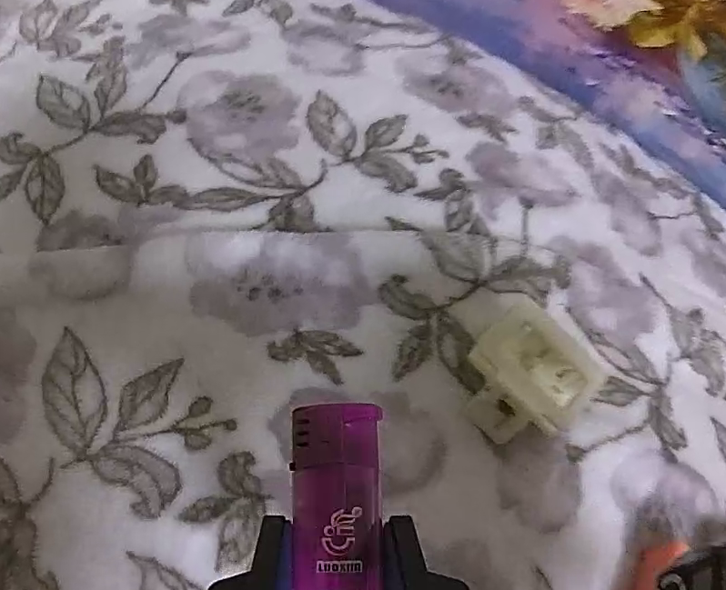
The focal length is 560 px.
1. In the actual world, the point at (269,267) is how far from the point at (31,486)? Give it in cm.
12.8 centimeters
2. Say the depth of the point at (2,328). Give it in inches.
7.5 inches
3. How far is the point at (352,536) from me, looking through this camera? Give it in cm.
11.3 centimeters
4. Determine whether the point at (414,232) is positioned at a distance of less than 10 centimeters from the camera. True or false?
false
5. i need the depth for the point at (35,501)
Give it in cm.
16.6 centimeters
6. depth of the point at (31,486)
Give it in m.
0.168 meters
